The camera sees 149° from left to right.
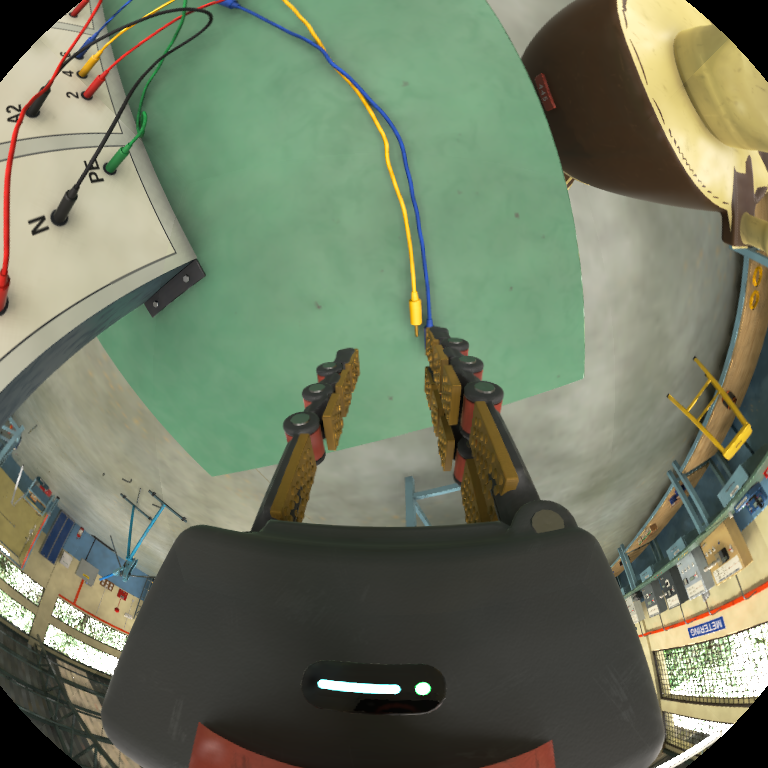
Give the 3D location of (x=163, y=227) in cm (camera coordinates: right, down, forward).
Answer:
(-23.5, -16.7, 22.0)

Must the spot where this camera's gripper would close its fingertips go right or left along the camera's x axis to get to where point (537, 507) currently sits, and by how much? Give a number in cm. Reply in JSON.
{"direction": "right", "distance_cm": 2.9}

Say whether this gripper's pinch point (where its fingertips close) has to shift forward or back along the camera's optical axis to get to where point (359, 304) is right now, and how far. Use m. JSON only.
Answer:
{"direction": "forward", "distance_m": 0.140}

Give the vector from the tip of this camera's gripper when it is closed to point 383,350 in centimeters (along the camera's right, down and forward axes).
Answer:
(-0.5, -3.3, 17.2)

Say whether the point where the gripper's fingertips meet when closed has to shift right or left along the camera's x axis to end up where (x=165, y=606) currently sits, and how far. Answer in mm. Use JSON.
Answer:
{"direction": "left", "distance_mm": 42}

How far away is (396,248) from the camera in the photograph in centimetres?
27.2

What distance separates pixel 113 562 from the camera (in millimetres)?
5767

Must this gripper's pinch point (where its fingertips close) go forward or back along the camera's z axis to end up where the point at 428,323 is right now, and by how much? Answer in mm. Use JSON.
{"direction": "forward", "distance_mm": 141}

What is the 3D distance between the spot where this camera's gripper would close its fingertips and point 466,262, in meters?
0.180

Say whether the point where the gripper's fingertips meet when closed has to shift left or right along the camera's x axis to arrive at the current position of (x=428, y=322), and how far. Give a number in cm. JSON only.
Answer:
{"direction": "right", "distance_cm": 4.3}

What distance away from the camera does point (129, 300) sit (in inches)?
8.11

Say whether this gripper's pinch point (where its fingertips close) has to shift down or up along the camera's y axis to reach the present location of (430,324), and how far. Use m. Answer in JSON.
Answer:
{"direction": "up", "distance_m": 0.058}

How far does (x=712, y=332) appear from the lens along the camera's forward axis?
110.0 cm

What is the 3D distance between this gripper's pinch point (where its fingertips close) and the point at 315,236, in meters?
0.187

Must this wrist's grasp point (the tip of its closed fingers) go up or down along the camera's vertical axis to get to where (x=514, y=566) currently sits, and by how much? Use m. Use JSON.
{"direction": "down", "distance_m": 0.036}

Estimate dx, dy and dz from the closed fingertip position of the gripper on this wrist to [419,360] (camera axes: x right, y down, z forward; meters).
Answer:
(0.038, -0.022, 0.179)

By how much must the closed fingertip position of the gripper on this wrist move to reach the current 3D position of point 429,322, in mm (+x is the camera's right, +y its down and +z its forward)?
(44, -60, 140)
